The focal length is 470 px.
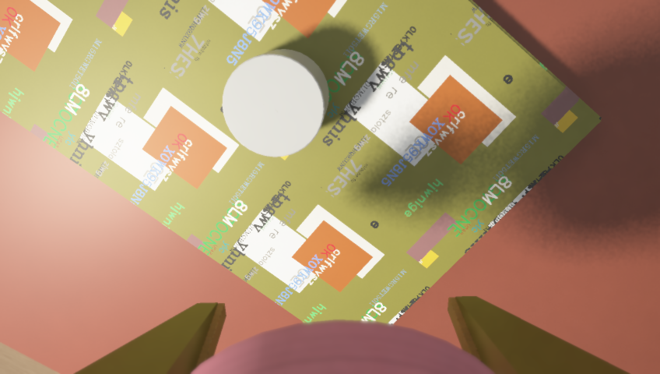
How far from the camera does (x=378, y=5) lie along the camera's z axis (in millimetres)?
173

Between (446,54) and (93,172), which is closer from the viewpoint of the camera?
(446,54)

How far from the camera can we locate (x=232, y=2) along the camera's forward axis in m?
0.176

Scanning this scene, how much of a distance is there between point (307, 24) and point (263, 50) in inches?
0.77

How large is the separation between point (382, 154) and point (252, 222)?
64mm

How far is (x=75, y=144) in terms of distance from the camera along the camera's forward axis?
0.198 m

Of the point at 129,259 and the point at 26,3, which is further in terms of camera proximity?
the point at 129,259

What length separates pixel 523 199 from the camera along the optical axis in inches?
8.11

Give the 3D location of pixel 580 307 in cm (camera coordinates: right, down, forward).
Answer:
(11.8, 5.7, 22.2)

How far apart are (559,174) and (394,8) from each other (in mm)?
99

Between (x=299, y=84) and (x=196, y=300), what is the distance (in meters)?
0.130

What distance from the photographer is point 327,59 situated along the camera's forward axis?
181 mm

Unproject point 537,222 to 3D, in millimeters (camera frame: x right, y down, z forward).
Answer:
(92, 16, 209)

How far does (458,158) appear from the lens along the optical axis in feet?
0.626

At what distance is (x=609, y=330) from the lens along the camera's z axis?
22.5 cm

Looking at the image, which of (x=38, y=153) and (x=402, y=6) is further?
(x=38, y=153)

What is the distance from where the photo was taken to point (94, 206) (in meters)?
0.219
